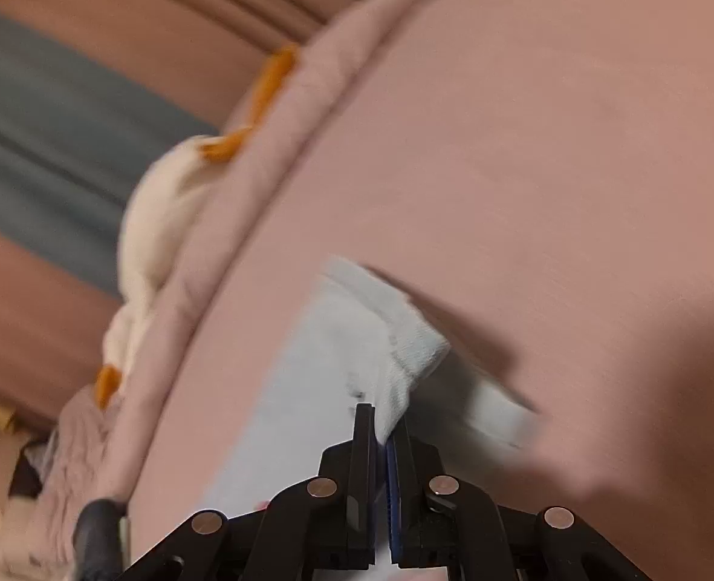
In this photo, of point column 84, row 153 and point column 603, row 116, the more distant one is point column 84, row 153.
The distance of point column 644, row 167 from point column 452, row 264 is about 3.9 inches.
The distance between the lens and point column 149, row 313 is 26.9 inches.
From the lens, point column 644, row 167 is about 4.1 inches away.
